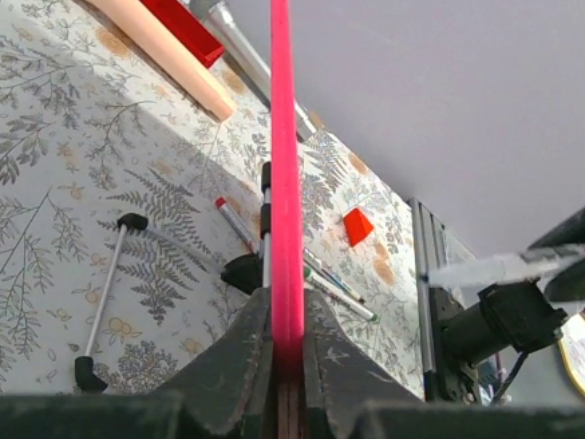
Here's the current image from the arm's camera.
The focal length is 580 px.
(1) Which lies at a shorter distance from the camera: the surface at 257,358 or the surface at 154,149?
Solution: The surface at 257,358
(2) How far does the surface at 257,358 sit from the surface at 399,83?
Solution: About 813mm
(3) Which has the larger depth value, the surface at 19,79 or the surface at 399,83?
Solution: The surface at 399,83
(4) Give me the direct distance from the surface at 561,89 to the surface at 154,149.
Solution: About 616mm
